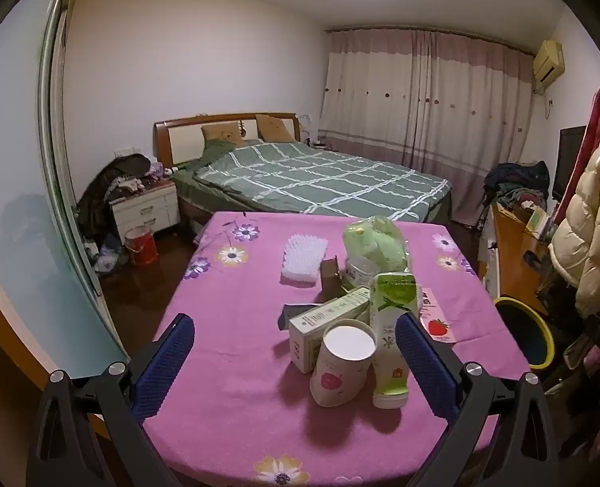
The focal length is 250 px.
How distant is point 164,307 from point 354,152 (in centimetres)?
311.7

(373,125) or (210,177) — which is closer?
(210,177)

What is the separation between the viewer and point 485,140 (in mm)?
2121

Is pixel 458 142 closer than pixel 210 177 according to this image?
No

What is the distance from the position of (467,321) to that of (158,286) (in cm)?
168.6

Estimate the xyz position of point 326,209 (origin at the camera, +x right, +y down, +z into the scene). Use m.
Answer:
(0.129, -0.162, 1.170)

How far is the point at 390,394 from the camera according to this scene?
21.0 centimetres

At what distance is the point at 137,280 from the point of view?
4.845 ft

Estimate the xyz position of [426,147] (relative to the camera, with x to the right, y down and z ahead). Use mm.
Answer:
(1616, -1223, 2672)

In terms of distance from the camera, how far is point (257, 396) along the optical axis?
0.784 feet

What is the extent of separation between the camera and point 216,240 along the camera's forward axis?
0.529m

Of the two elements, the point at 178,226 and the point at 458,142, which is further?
the point at 458,142

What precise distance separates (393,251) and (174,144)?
224.9 centimetres

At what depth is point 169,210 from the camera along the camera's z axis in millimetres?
1857

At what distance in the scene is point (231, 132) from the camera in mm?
2264

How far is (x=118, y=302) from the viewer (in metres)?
1.265

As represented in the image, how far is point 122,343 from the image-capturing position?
102.0 cm

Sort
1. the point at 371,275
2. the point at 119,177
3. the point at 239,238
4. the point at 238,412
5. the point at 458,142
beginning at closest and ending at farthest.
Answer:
the point at 238,412 < the point at 371,275 < the point at 239,238 < the point at 119,177 < the point at 458,142

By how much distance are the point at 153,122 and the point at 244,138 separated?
1039mm

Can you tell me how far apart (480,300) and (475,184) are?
2.762 metres

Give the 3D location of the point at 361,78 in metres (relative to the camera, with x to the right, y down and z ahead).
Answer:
(0.887, -2.335, 2.818)

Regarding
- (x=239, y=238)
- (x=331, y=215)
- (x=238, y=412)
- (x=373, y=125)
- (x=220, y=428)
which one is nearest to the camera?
(x=220, y=428)

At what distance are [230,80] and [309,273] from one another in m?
2.655
